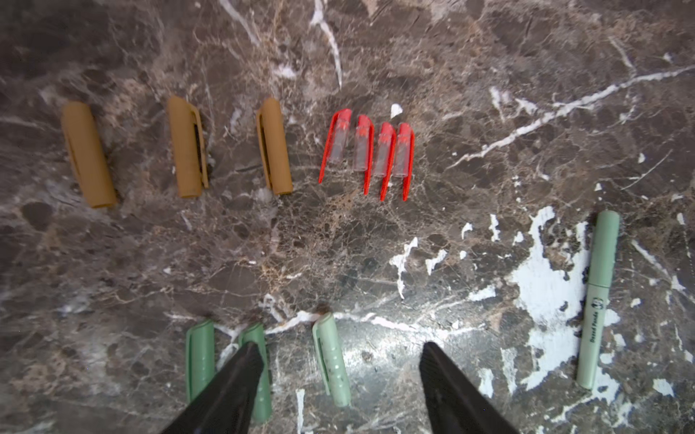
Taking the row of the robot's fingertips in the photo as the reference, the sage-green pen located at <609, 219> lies above it.
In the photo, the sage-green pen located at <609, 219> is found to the right of the gripper.
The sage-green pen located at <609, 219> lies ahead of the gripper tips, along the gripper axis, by 4 inches.
